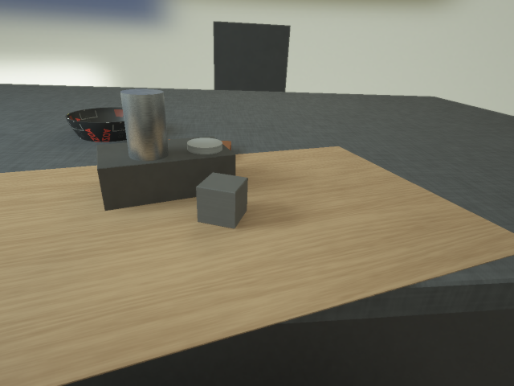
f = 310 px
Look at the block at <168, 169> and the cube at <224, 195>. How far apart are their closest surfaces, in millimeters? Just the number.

22

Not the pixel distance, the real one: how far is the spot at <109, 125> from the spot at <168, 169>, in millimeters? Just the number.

214

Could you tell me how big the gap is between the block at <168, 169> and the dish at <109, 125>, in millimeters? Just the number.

138

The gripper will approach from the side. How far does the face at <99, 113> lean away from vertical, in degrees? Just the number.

18

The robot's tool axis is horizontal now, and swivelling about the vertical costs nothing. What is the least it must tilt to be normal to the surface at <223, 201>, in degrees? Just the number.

0

